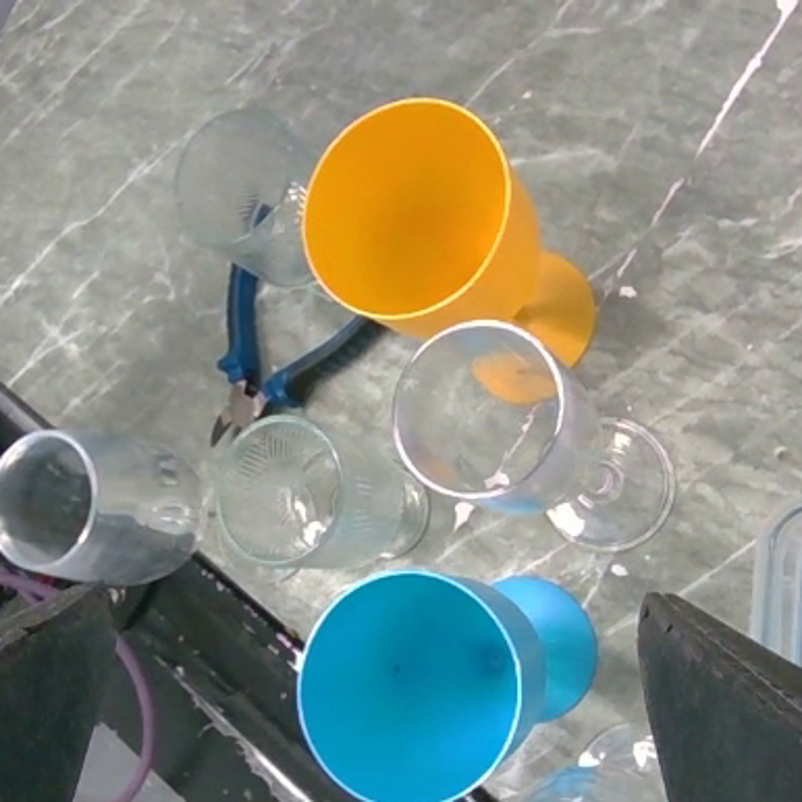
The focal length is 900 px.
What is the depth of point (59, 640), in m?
0.127
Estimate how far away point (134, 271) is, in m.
0.591
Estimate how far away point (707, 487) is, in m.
0.440
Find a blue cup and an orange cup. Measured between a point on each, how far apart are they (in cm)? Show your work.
Blue cup: at (445, 659), depth ≈ 40.2 cm
Orange cup: at (422, 237), depth ≈ 39.8 cm
Gap in the image plane ≈ 18.7 cm
Depth gap = 40.2 - 39.8 = 0.4 cm
Total distance = sqrt(gap in the image plane^2 + depth gap^2) = sqrt(18.7^2 + 0.4^2) = 18.7 cm
